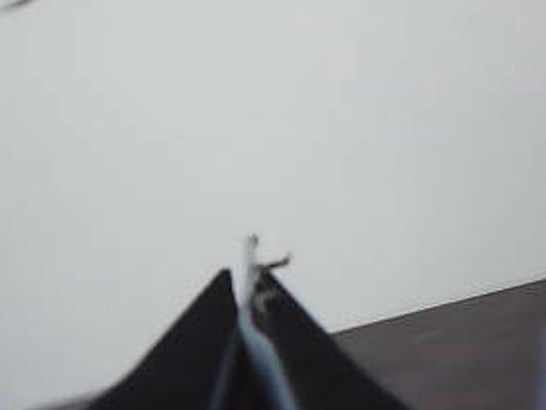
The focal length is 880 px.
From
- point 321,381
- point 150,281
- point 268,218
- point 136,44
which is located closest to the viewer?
point 321,381

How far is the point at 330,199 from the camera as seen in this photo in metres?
0.845

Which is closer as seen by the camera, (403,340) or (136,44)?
(136,44)

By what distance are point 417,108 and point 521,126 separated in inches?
3.51

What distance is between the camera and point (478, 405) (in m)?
0.738

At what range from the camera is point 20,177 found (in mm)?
900

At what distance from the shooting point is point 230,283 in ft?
0.398

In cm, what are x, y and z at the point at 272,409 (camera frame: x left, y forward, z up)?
(0.0, 10.2, -2.3)

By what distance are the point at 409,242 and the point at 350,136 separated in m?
0.124

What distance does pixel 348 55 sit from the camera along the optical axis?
766mm

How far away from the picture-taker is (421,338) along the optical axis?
2.864 ft

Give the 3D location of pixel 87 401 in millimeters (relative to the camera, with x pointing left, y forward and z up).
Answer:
(206, 1003, -217)

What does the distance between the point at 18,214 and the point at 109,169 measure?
4.73 inches

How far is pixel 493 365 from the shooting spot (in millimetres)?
775

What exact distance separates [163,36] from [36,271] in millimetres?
313

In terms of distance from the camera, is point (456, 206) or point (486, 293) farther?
point (486, 293)

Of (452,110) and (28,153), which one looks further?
(28,153)

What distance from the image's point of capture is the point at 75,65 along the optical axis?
829 mm

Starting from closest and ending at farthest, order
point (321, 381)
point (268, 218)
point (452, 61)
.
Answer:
point (321, 381) → point (452, 61) → point (268, 218)

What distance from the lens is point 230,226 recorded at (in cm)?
88.2

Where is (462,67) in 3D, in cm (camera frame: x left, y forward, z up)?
(-16.1, 74.9, 11.7)

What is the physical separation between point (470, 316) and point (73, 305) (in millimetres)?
414

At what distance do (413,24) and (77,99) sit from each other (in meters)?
0.330
